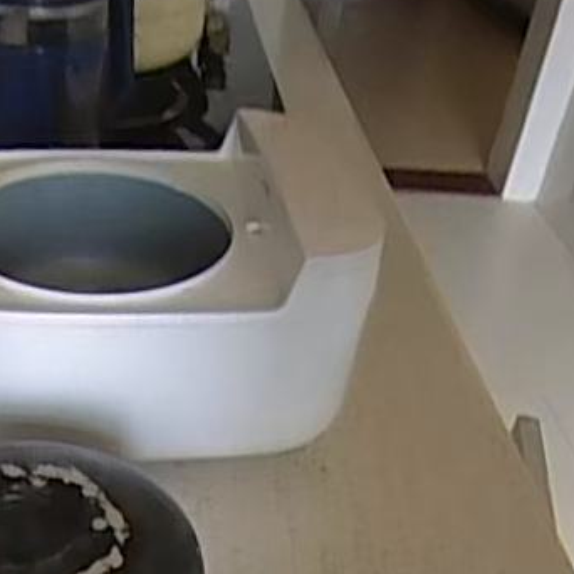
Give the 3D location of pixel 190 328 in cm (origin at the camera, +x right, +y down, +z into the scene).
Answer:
(-6.0, 2.5, 59.1)

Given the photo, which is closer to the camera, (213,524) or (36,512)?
(36,512)

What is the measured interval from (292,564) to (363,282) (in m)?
0.187

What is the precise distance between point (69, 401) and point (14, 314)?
0.080 metres

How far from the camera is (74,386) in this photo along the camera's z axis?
60.1 centimetres

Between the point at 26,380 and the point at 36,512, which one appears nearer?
the point at 36,512

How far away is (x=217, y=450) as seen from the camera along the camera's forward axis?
667 mm

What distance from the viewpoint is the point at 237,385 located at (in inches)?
24.97

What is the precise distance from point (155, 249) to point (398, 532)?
27.7 centimetres

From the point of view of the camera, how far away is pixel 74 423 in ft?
2.034

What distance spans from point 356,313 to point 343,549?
15.9cm

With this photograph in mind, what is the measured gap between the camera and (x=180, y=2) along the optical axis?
3.678 ft

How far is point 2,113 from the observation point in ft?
2.986

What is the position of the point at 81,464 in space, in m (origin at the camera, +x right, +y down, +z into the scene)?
(-0.113, 0.097, 0.516)

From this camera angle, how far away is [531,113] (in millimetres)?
2702

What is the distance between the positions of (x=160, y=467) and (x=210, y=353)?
0.108 m

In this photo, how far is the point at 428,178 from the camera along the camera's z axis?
2800mm

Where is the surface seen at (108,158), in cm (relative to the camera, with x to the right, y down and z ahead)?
(-14.0, -10.0, 75.2)

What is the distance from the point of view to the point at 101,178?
745mm

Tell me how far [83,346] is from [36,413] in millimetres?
65
